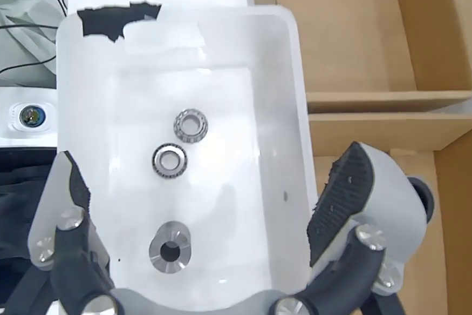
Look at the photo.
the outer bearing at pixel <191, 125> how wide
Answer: Approx. 0.037 meters.
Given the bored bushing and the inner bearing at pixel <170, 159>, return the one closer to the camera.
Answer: The bored bushing.
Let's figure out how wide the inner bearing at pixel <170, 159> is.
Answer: Approx. 0.036 meters.
